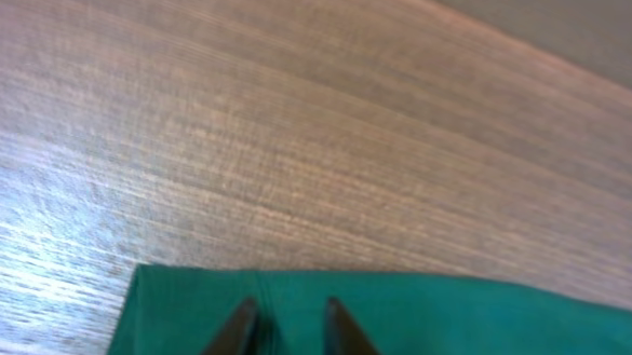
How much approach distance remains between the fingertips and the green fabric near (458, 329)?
35 mm
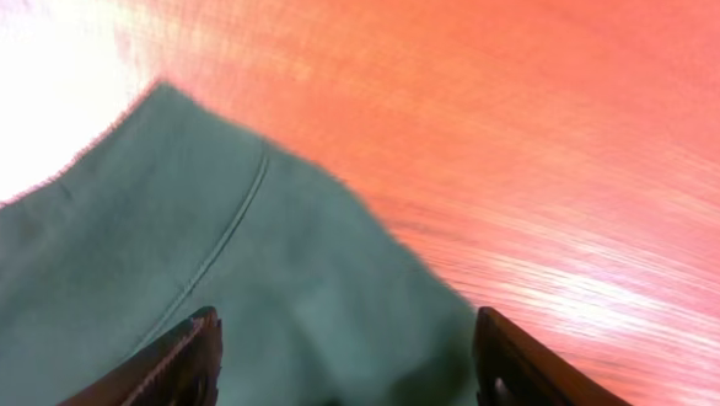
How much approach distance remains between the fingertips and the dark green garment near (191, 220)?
59 mm
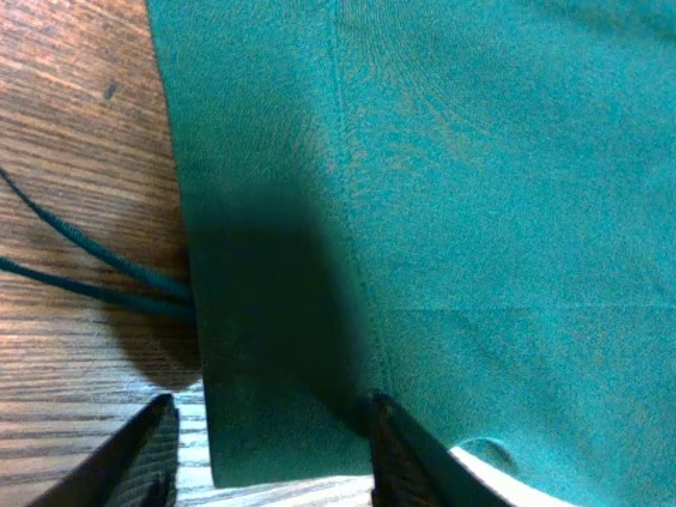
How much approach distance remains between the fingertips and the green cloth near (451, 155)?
54 mm
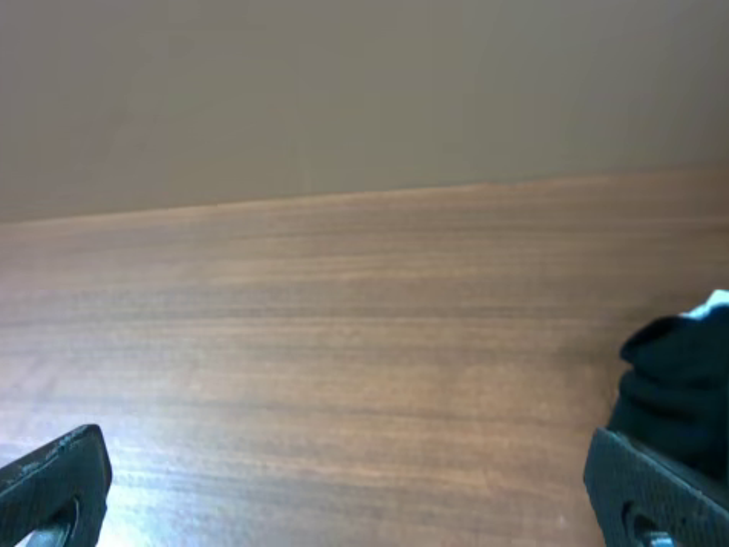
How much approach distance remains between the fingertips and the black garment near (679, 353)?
159 mm
